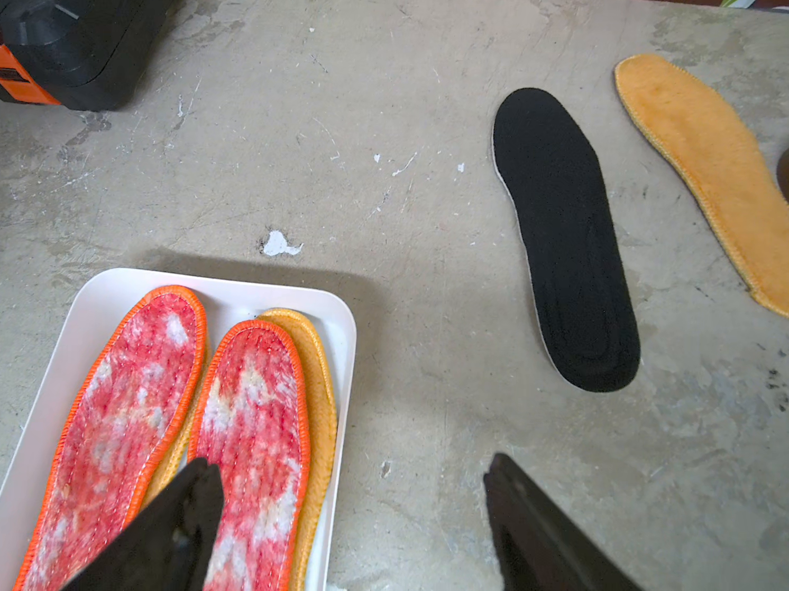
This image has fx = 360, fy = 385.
- Teleop check — nudging the hand 57 centimetres forward, would it still be short of the black insole @ (544, 156)?
= No
- In which lateral direction, left or right, does the black insole @ (544, 156) sit relative to the gripper?
= right
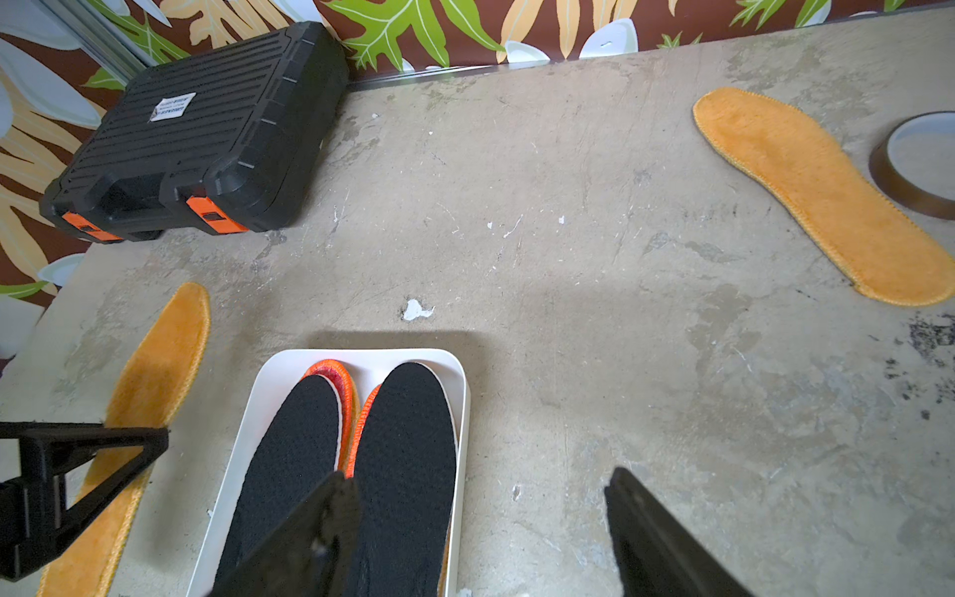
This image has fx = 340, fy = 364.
- Teleop check — nudging the hand 33 centimetres forward, would it still be short of the fuzzy orange insole @ (767, 142)?
= No
- In which lateral direction, left or right, does the fuzzy orange insole @ (767, 142) sit relative to the gripper?
= right
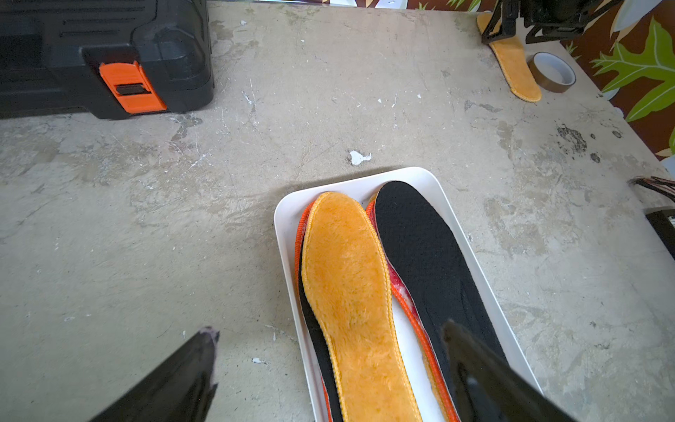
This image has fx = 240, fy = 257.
- Teleop check — nudging the hand 20 centimetres forward, would it still be short of the fuzzy orange insole @ (345, 271)?
= No
